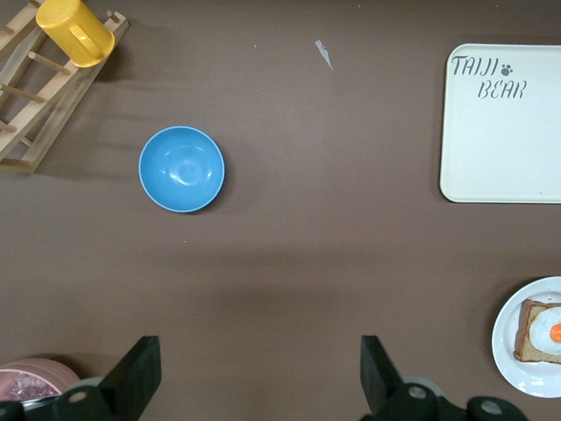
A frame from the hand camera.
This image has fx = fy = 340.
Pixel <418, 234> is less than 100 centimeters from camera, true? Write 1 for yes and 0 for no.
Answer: 1
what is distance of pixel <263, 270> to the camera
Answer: About 59.9 centimeters
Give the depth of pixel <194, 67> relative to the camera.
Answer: About 56.3 centimeters
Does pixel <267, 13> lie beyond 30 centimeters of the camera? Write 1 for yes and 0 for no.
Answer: 1
